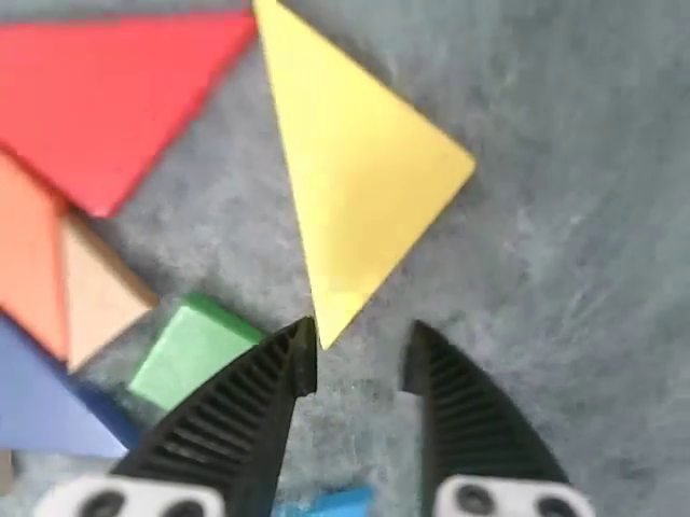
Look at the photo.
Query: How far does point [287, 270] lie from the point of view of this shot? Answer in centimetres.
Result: 14.7cm
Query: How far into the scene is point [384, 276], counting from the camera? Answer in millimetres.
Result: 145mm
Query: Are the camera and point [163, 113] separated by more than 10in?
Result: no
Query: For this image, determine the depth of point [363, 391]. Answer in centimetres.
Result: 15.6cm
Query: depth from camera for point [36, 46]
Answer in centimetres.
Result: 13.1cm
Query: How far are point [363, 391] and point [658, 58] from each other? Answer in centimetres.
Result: 12.5cm
